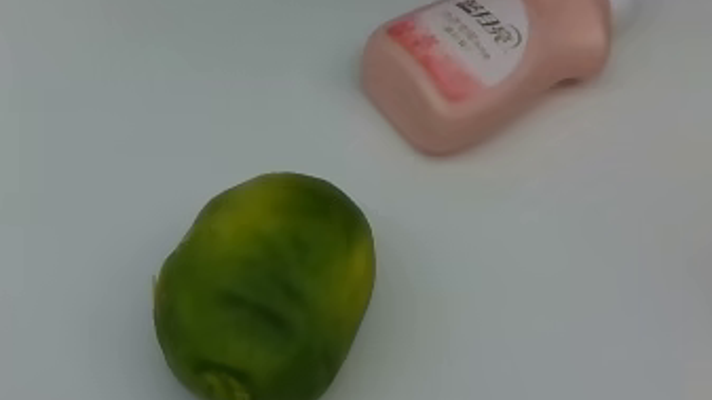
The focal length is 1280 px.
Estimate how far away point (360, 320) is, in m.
0.376
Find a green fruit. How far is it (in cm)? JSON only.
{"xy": [267, 293], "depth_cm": 35.7}
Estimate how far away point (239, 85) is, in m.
0.468
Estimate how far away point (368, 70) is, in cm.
45.4
